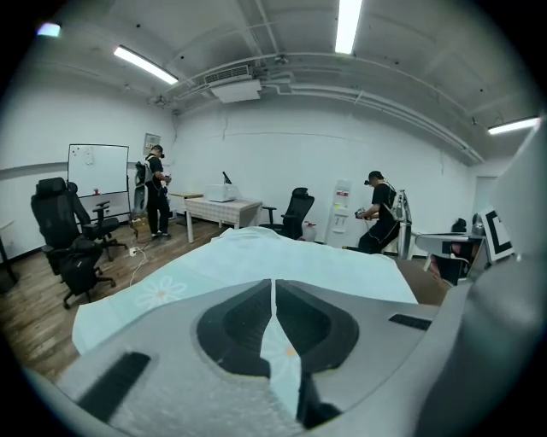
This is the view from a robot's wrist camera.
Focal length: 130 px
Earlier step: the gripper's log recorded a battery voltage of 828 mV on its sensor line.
<question>Between the cloth seen at 249,255 and pixel 257,195, which is nearer the lens?</question>
<answer>The cloth seen at 249,255.</answer>
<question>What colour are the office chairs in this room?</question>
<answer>The office chairs are black.</answer>
<question>I'd like to know the distance between pixel 308,222 and the cloth seen at 249,255. [feet] A rough figure will do. Say it as you would aloud.</question>
<answer>Six feet.</answer>
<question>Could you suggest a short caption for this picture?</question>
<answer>Two people working in a white-walled room</answer>
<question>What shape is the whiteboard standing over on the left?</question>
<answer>Rectangular</answer>
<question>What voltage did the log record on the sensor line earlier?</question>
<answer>The log recorded 828 mV on the sensor line.</answer>
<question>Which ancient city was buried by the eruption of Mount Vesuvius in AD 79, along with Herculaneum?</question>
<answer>Pompeii was buried by that eruption along with Herculaneum.</answer>
